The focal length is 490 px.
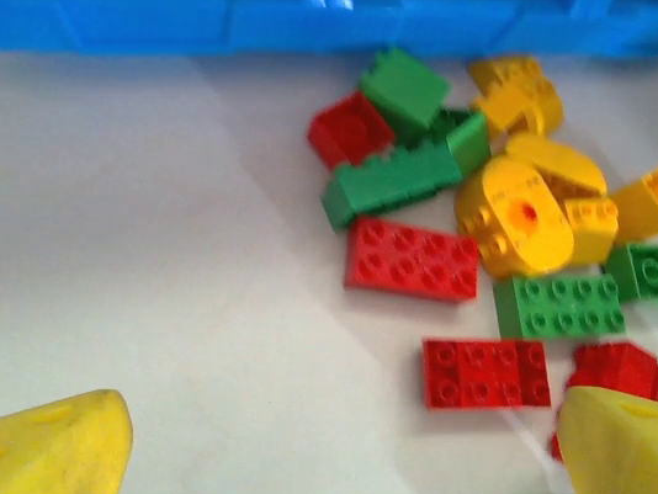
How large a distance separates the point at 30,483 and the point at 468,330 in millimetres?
215

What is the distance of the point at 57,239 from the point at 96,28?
0.09 meters

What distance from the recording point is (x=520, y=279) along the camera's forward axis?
0.24 metres

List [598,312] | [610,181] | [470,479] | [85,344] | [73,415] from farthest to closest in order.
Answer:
[610,181] > [598,312] > [470,479] > [85,344] > [73,415]

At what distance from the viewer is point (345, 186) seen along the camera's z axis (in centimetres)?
22.3

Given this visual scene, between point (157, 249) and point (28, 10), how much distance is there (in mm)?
108

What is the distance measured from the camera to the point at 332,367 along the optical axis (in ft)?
0.75

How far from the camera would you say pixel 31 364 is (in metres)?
0.20

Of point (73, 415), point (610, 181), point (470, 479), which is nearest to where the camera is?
point (73, 415)

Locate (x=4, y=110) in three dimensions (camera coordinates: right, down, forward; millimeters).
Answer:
(-153, -64, 226)

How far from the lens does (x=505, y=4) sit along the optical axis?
25.2 cm

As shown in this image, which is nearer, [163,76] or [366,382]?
[366,382]

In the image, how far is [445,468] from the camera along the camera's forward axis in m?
0.23

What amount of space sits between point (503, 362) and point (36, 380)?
0.662ft

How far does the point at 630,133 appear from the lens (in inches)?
12.75

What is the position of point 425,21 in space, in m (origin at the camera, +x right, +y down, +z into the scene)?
(0.050, -0.116, 0.245)

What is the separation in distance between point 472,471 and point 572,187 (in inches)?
6.18

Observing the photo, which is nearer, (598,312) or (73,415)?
(73,415)

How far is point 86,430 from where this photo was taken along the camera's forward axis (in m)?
0.08

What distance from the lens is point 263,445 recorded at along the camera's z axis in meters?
0.21

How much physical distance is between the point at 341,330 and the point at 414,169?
8.6 cm

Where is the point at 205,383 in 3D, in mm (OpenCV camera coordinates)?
(-54, 59, 213)
